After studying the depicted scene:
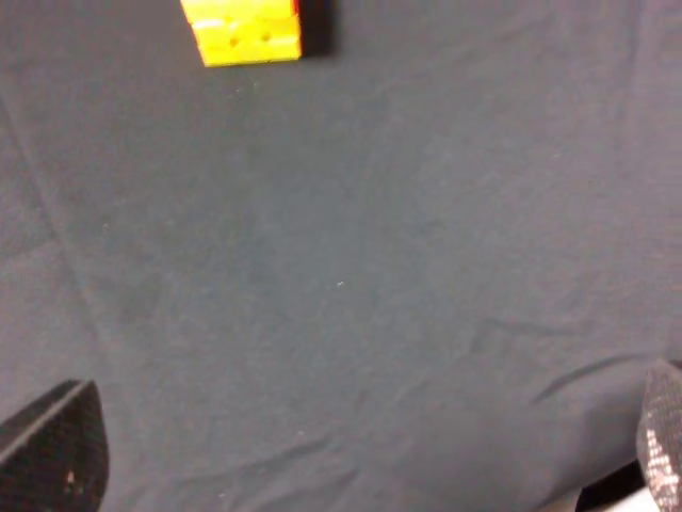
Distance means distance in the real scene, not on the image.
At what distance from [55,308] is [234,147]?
0.410ft

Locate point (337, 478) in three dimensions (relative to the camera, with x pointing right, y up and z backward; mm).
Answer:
(-1, -107, -310)

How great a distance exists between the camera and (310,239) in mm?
344

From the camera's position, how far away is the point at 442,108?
367 millimetres

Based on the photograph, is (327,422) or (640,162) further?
(640,162)

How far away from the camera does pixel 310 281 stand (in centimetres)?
33.8

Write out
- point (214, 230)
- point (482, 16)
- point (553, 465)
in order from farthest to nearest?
point (482, 16) > point (214, 230) > point (553, 465)

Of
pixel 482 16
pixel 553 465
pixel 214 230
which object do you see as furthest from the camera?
pixel 482 16

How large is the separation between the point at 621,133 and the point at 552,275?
93mm

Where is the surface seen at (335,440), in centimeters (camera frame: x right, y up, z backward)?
(-0.2, -9.1, -31.5)

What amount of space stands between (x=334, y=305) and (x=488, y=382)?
0.086m

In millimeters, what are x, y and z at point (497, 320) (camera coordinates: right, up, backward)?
(80, -35, -332)

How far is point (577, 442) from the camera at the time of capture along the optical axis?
31.4cm

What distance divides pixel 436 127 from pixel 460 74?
0.037m

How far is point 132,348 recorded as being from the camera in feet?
1.073

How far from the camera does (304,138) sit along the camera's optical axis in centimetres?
36.1

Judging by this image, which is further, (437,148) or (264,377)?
(437,148)

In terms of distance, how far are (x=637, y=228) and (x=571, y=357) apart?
8.0 cm

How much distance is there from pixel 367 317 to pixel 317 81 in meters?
0.139

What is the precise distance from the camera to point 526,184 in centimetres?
35.4

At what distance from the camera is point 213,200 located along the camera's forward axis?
350mm

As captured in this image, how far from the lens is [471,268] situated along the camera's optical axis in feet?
1.117
